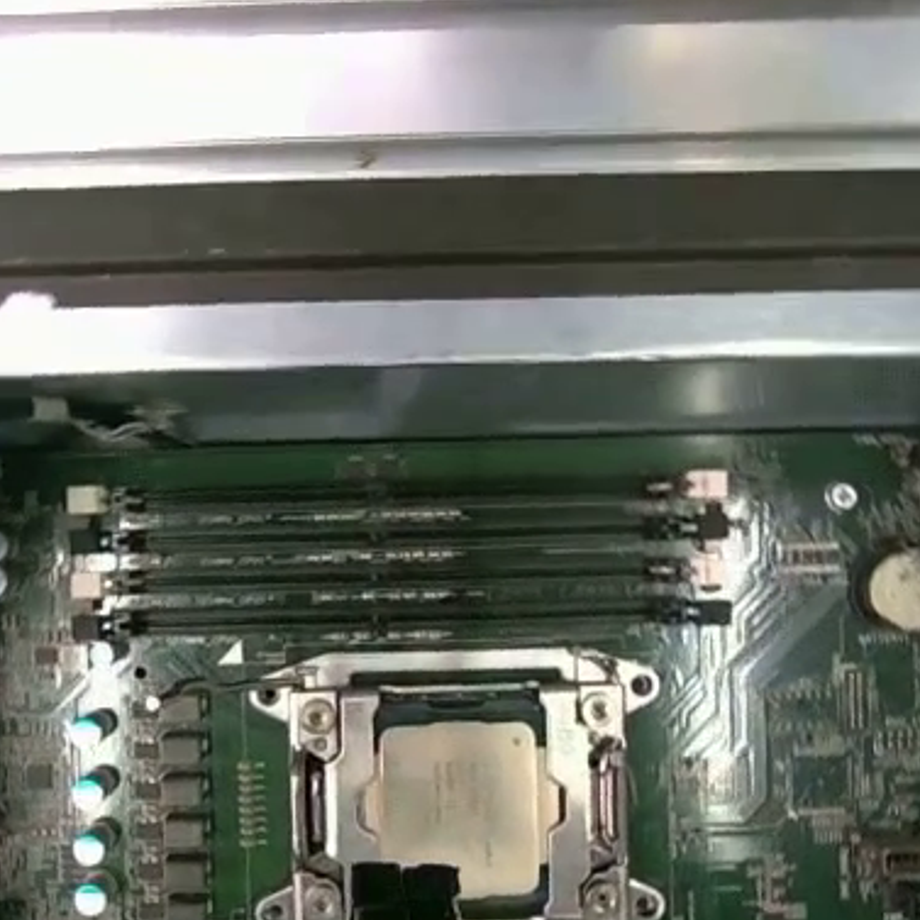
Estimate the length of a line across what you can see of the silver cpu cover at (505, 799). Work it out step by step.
Real size ≈ 8.2 cm
Edge pixels: (293, 803), (625, 797)
Size in pixels = √((625 - 293)² + (803 - 797)²) = 332 px
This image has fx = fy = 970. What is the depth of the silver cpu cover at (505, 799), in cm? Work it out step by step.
Distance = focal length · real size / size in pixels = 970 · 8.2 / 332 = 24.0 cm
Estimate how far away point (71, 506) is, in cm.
22.8
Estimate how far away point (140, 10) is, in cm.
27.3
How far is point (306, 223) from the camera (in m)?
0.095
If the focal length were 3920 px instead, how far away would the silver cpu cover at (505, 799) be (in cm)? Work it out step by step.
Distance = focal length · real size / size in pixels = 3920 · 8.2 / 332 = 96.8 cm
